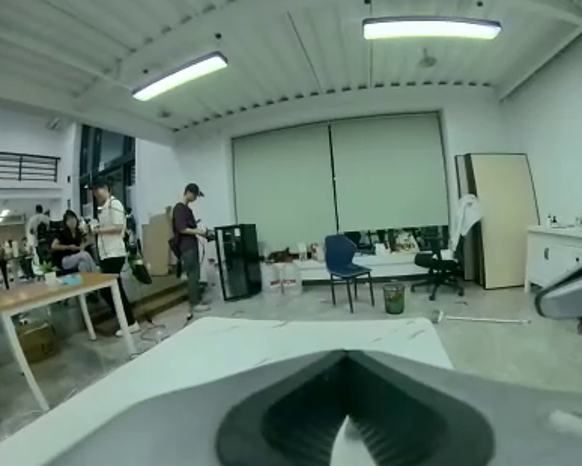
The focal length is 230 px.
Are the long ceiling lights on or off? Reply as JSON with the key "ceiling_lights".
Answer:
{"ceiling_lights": "on"}
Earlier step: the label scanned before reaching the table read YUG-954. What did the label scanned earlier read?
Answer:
YUG-954
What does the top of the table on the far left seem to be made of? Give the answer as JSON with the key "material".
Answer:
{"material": "wood"}
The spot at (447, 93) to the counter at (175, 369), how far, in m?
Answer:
4.04
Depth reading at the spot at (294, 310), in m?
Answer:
2.64
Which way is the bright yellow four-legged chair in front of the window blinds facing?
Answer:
That chair is dark blue, not yellow.
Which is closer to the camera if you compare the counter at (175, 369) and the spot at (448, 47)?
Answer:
counter at (175, 369)
